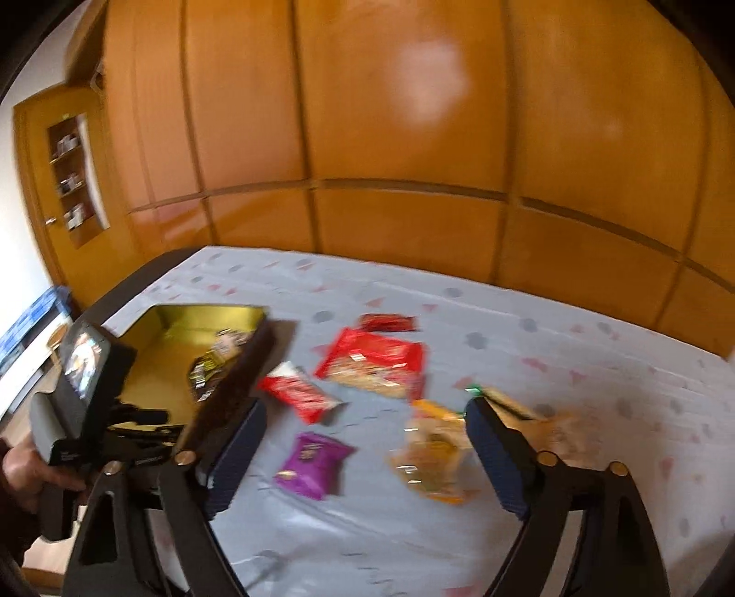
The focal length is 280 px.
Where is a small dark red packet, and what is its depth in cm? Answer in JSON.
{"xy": [388, 322], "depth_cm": 37.7}
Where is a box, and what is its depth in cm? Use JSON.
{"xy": [206, 316], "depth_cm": 39.6}
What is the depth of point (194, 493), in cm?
6.1
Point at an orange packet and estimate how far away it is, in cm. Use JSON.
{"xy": [432, 454], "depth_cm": 21.5}
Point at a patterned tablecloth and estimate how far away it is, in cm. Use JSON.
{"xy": [597, 348], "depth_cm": 32.5}
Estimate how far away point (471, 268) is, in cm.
48.7
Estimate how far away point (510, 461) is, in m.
0.07
